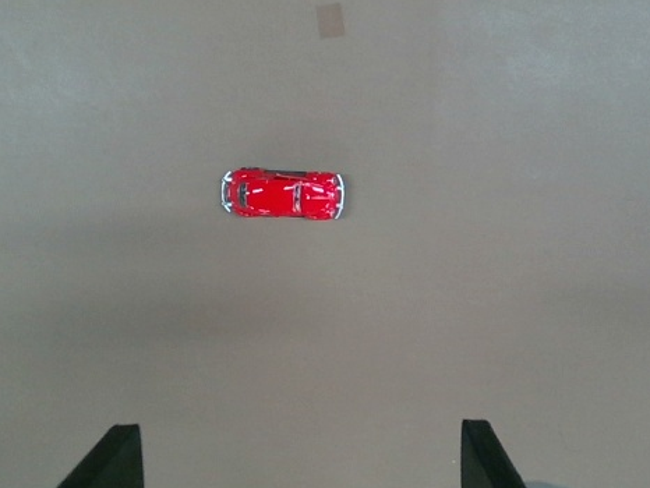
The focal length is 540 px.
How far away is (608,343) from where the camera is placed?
0.549 meters

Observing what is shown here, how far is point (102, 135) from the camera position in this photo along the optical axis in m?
0.525

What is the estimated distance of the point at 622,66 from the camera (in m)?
0.490

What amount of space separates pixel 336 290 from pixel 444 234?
0.121 meters

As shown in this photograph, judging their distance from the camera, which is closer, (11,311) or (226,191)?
(226,191)

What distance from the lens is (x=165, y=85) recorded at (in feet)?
1.680

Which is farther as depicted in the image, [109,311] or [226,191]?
[109,311]

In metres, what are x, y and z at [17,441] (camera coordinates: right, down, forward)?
(-0.335, 0.215, 0.601)

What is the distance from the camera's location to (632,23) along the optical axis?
0.481m

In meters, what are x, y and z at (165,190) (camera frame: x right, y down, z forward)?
(-0.157, -0.053, 0.534)

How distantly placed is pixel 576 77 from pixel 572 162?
0.261 ft

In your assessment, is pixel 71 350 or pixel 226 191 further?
pixel 71 350

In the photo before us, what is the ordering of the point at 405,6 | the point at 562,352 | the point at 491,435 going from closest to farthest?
the point at 491,435 < the point at 405,6 < the point at 562,352

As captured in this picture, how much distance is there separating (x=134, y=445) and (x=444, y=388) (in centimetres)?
46.5

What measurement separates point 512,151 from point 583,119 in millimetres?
73

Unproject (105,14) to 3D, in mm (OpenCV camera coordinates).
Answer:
(-204, -214, 499)

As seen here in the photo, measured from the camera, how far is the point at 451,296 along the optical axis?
54.5 centimetres

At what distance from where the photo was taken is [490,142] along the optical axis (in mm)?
511

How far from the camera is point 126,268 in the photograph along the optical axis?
1.815 feet

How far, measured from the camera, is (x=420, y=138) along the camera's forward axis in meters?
0.513

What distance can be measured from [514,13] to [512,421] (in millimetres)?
411

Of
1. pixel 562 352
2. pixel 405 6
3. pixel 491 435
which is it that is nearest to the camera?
pixel 491 435

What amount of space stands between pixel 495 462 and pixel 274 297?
17.31 inches
